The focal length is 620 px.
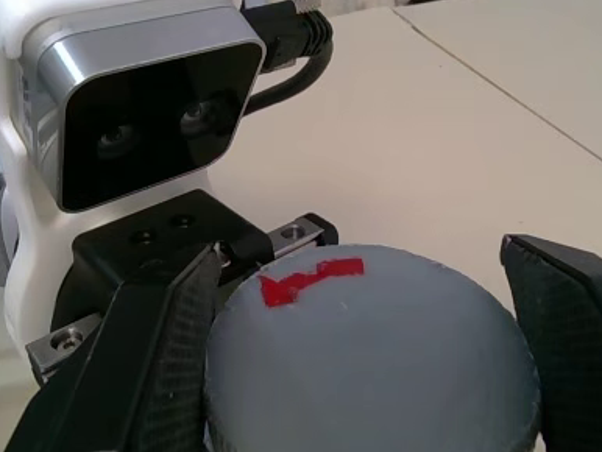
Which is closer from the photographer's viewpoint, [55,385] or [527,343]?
[55,385]

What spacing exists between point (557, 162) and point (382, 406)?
1.202 ft

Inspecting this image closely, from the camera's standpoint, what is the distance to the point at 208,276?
99 mm

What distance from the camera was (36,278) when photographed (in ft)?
0.503

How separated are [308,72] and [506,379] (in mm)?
124

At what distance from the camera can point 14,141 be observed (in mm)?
127

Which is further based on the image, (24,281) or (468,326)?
(24,281)

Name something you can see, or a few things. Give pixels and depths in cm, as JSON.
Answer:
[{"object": "grey ribbed lid", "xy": [364, 356], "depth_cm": 8.5}]

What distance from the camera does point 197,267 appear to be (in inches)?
3.67

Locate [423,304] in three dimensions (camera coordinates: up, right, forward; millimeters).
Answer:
(-12, 19, 93)

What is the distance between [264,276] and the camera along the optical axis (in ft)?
0.323

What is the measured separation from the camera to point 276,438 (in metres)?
0.076

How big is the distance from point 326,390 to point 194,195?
96 mm

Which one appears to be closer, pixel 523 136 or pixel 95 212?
pixel 95 212

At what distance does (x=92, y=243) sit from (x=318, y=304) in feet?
0.244

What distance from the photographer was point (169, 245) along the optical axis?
0.481 feet

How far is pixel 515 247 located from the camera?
0.335 feet

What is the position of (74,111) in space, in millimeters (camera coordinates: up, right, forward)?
(20, -39, 106)
